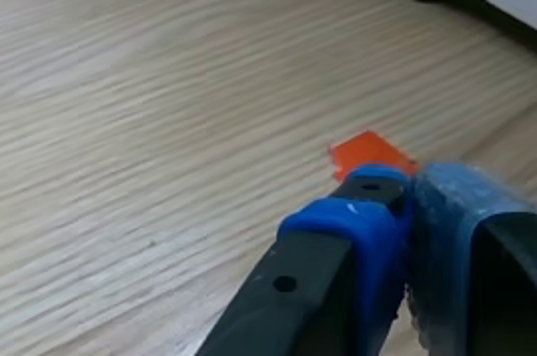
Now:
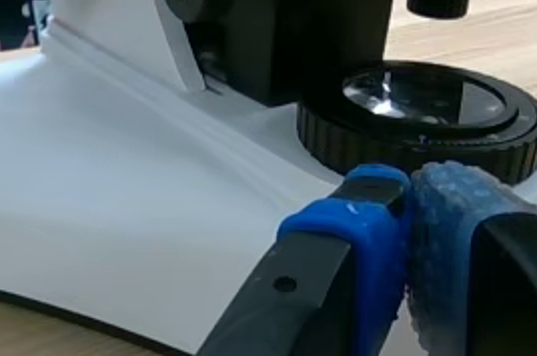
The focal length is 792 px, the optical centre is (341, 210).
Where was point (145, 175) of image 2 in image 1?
out of view
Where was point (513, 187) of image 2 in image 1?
out of view
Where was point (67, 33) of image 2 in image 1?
out of view
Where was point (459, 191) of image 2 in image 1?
on the gripper
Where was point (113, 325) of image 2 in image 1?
out of view
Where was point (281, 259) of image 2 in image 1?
on the gripper
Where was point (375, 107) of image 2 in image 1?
out of view
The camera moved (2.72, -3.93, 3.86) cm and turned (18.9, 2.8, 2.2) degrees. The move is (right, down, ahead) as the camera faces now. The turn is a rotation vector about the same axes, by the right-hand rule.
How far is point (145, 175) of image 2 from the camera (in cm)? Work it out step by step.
In image 1: out of view, so can't triangulate
Estimated depth ≈ 21.2 cm
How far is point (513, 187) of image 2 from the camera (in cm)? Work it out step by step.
In image 1: out of view, so can't triangulate
Estimated depth ≈ 19.0 cm
